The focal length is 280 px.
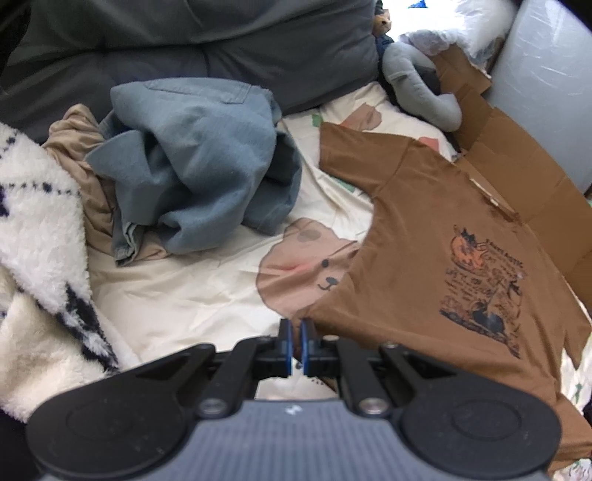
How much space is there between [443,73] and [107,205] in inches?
35.67

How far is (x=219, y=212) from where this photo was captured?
10.77 inches

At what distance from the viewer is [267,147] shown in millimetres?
291

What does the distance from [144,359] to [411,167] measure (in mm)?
552

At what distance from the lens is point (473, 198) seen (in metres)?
0.51

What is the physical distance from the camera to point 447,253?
1.331 feet

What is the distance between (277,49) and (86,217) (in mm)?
441

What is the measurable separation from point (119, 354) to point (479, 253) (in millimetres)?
565

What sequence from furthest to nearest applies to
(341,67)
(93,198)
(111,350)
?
(341,67) > (93,198) > (111,350)

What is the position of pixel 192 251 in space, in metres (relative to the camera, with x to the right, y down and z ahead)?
(-0.116, -0.006, 0.298)

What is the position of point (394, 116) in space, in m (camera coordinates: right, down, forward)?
(0.238, -0.333, 0.553)

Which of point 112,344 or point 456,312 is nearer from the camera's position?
point 112,344

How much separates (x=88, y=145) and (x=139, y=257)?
169 millimetres

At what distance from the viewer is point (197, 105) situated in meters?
0.26

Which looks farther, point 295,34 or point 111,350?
point 295,34

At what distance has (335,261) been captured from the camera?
0.35 metres

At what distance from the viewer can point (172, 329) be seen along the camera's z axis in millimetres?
265

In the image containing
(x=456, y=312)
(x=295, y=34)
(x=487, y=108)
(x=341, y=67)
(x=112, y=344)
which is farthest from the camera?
(x=487, y=108)

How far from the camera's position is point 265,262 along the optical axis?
33.2 centimetres

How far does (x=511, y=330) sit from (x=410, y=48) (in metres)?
0.73

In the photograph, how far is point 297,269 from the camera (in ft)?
1.08

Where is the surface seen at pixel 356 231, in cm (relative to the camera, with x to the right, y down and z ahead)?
(9.3, -3.8, 39.5)

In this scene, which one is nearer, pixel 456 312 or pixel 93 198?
pixel 93 198
